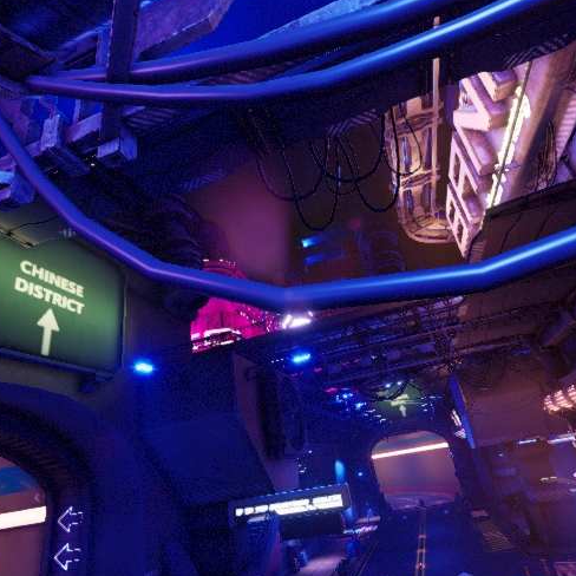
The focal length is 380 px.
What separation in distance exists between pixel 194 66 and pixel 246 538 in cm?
2248

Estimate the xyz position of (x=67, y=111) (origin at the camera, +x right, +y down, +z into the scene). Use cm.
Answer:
(-283, -226, 482)

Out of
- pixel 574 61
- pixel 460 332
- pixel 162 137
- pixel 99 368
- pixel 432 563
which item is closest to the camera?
pixel 162 137

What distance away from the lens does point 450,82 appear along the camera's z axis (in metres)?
8.85

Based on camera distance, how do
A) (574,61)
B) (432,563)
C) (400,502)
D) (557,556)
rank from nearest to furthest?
(574,61) < (557,556) < (432,563) < (400,502)

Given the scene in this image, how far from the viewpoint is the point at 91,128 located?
3.07m

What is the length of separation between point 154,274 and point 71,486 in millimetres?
20315

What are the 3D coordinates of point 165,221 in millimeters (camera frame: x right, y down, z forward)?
(-7174, -3903, 22036)

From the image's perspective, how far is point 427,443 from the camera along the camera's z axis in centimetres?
7630

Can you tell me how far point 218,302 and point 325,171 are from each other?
44569mm

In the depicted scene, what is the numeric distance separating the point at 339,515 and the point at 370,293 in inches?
629

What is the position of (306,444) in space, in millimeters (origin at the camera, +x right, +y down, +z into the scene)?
(982, 8586, 20746)

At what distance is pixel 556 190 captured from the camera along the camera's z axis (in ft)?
27.6

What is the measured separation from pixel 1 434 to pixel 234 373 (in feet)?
31.5

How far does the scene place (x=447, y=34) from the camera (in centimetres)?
168

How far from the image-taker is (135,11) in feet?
7.10

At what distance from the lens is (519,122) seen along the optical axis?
41.4 ft

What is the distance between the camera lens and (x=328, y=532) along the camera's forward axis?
14.7m

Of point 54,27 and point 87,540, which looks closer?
point 54,27

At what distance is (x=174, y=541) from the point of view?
17.4 m

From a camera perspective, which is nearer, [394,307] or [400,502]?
[394,307]

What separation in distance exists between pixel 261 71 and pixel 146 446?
18.4 metres

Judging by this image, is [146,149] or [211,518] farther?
[211,518]
